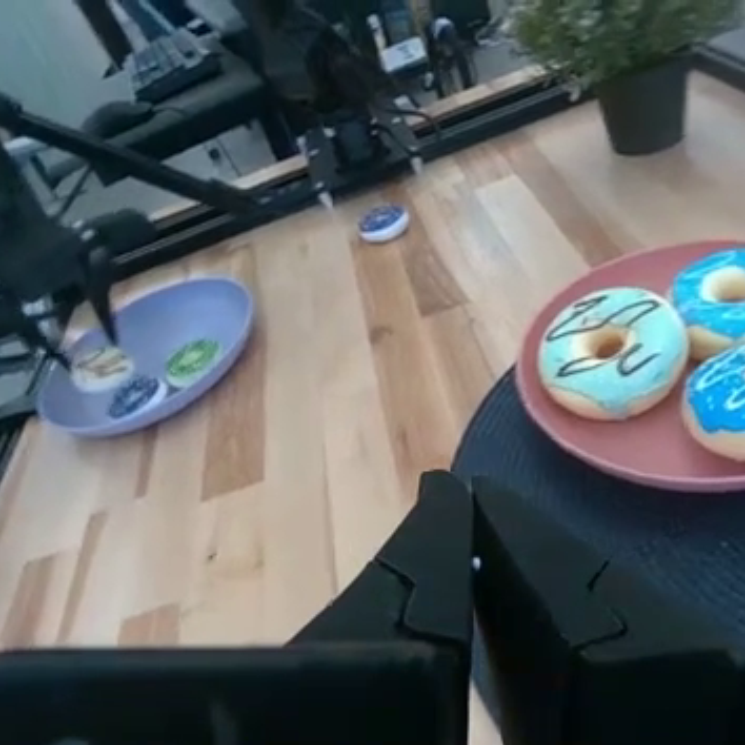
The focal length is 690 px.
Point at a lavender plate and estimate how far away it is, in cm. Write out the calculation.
Location: (192, 316)
Endpoints: (63, 430), (242, 287)
Size in pixels = sqrt((242 - 63)**2 + (430 - 287)**2) = 229 px
Actual size ~ 18.7 cm
Depth = focal length * actual size / size in pixels = 690 * 18.7 / 229 = 56.3 cm
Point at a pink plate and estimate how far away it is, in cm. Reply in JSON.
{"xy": [640, 449], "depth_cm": 34.7}
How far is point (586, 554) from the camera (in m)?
0.076
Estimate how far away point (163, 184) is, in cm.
72.6
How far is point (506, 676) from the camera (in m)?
0.081
